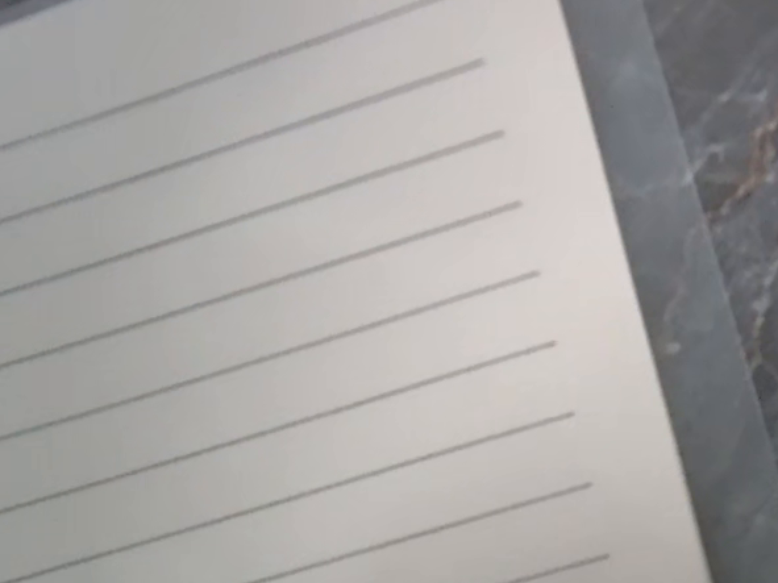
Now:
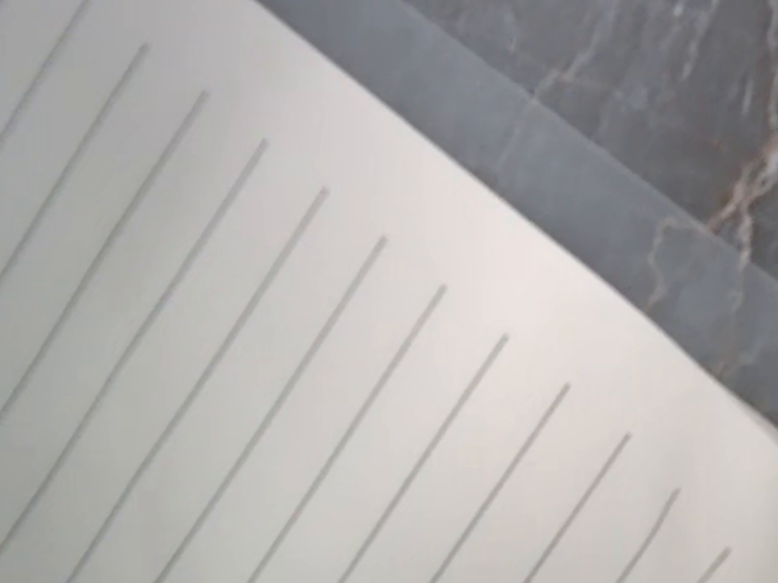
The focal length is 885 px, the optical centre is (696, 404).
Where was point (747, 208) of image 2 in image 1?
out of view
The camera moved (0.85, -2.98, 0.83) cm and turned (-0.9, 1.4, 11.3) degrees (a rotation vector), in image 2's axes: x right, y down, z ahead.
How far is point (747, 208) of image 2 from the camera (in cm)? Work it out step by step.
In image 1: out of view, so can't triangulate
Estimated depth ≈ 9.8 cm
